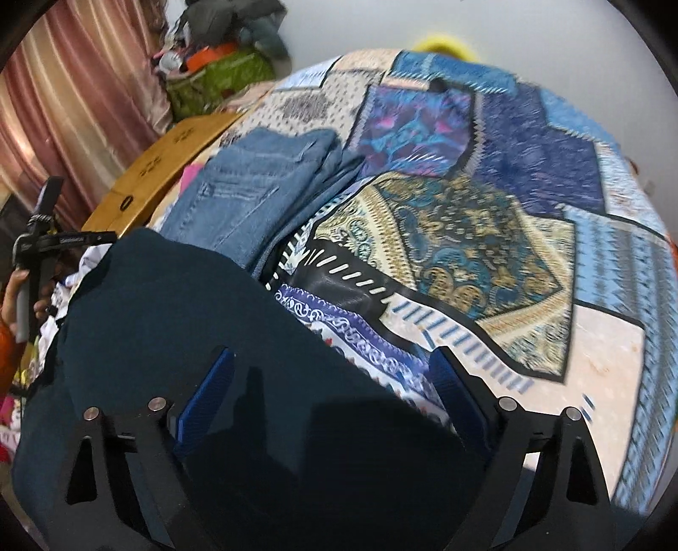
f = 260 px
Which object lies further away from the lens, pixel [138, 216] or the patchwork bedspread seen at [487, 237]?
It would be pixel [138, 216].
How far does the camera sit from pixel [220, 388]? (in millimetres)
I'd estimate 89 mm.
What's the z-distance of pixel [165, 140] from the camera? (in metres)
Looks like 0.604 m.
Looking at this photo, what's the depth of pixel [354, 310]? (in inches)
The camera is 6.8 in from pixel [354, 310].
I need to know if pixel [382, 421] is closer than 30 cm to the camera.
yep
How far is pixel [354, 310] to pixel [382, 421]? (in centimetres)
About 7.7 cm.
